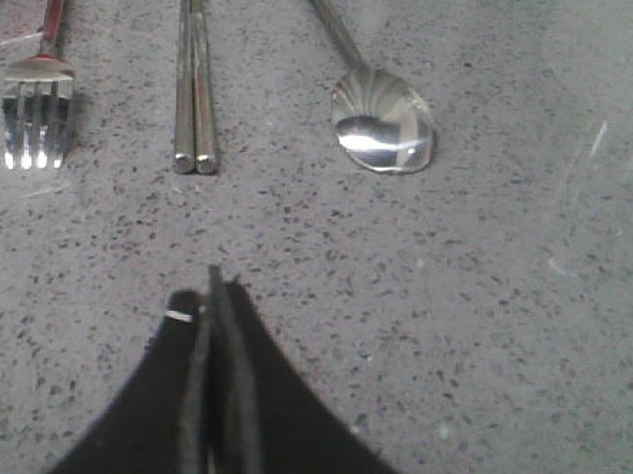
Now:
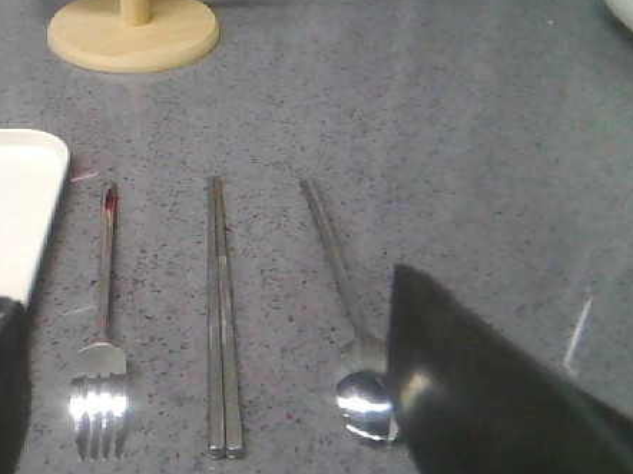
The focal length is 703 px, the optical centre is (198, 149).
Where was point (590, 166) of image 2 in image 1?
out of view
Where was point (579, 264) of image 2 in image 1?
[610, 40]
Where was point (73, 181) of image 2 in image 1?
out of view
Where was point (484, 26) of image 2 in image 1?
out of view
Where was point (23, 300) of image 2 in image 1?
out of view
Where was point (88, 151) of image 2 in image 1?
out of view
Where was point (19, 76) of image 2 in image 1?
out of view
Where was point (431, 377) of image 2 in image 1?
on the gripper
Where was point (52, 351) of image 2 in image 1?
out of view
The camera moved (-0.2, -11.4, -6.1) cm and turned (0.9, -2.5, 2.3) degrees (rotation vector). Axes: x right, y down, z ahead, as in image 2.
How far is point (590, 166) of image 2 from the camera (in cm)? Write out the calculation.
Match in image 1: out of view, so can't triangulate
Depth ≈ 45.3 cm
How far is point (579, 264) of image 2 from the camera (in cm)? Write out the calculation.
Match in image 1: (610, 40)
Lens distortion: small
With the camera's turn undone = (610, 40) rotated by (-0.9, 2.5, -2.3) degrees = (647, 31)
Disparity in y = 31 − 264 = -233 px
Pixels from centre = 31 − 149 = -118 px
Depth = (focal length × move down − pixels from centre × move ahead) ÷ disparity = (703 × (-11.4) − (-118) × (-6.1)) ÷ (-233) = (-8014.2 − 719.8) ÷ (-233) = -8734 ÷ (-233) = 37.5 cm
